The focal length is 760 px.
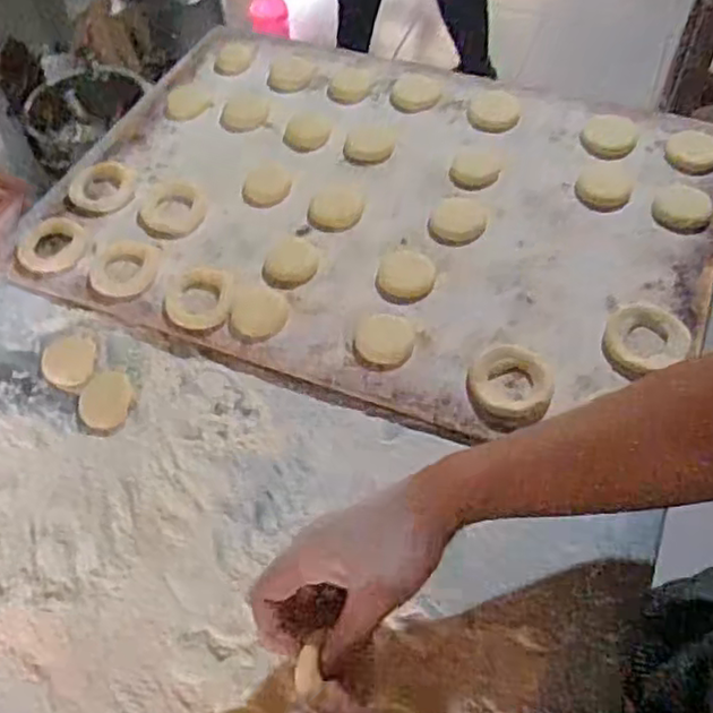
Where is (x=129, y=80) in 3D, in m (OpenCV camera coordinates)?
(-0.558, -0.678, 1.854)

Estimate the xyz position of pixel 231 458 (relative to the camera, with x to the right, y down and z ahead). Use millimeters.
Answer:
(-97, 80, 590)

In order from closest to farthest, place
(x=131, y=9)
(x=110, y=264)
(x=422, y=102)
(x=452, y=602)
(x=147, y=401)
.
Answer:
(x=452, y=602) < (x=147, y=401) < (x=110, y=264) < (x=422, y=102) < (x=131, y=9)

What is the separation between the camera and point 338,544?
0.435 m

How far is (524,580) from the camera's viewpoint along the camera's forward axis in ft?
1.722

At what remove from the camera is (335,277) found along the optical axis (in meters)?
0.681

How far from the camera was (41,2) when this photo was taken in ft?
5.252

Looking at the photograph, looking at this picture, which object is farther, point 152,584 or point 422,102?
point 422,102

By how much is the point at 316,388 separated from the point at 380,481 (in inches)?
3.80

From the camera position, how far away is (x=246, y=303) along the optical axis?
66.2 centimetres

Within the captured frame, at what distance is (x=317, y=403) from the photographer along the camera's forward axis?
61.6 centimetres

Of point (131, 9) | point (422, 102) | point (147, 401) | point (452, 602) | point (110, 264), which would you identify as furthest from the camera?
point (131, 9)

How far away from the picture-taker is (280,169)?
2.486 ft

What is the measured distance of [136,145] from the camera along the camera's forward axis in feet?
2.626

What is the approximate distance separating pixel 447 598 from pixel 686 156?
0.506 meters

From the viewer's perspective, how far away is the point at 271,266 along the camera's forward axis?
0.689 m

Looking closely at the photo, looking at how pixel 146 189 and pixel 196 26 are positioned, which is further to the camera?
pixel 196 26

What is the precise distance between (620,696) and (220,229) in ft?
1.669

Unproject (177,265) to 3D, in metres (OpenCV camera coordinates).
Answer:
(-0.164, -0.083, 0.689)

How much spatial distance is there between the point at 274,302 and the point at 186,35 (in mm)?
1542

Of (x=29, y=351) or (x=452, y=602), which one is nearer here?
(x=452, y=602)

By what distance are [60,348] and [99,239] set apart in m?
0.115

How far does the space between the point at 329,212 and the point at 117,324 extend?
22.5 centimetres
